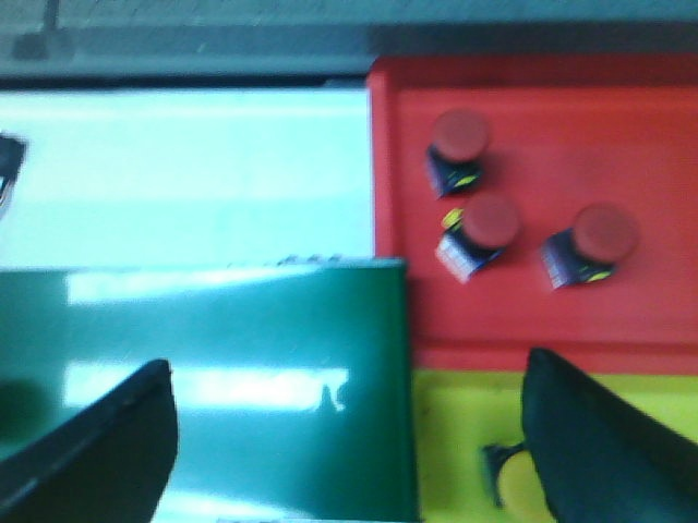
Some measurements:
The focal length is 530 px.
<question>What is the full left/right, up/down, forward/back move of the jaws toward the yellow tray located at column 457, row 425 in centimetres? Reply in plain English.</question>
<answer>7.3 centimeters to the right, 16.9 centimeters down and 20.0 centimeters forward from the fingertips.</answer>
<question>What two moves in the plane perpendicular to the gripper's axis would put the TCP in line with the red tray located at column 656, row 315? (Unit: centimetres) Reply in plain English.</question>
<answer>The sideways and vertical offset from the gripper's axis to the red tray located at column 656, row 315 is 21.6 centimeters to the right and 10.5 centimeters down.</answer>
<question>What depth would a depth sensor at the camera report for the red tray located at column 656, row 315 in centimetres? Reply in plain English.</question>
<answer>Around 37.9 centimeters.</answer>
